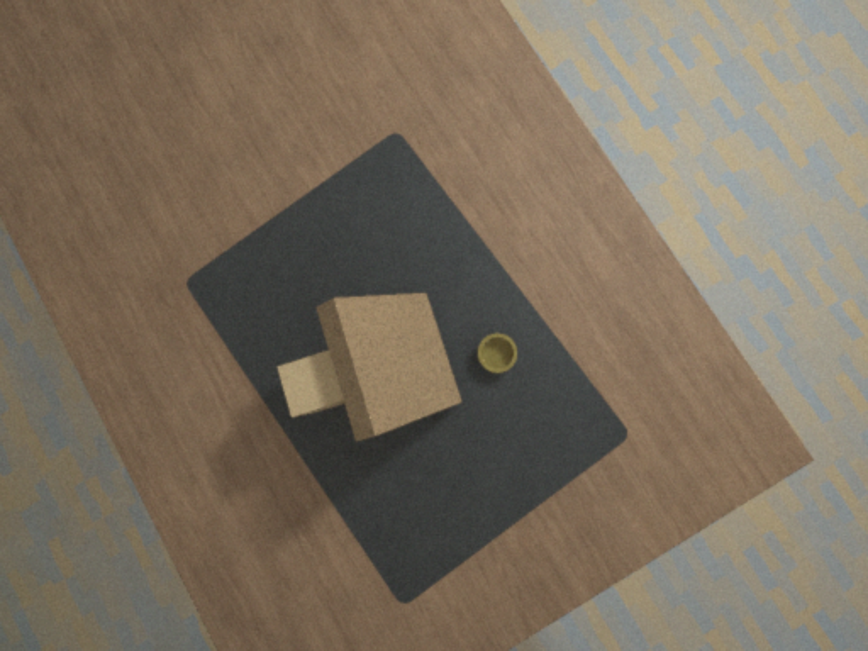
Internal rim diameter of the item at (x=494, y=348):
44 mm
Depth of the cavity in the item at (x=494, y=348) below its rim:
17 mm
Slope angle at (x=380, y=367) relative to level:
55°
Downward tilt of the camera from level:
83°
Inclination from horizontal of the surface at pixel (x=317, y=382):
0°
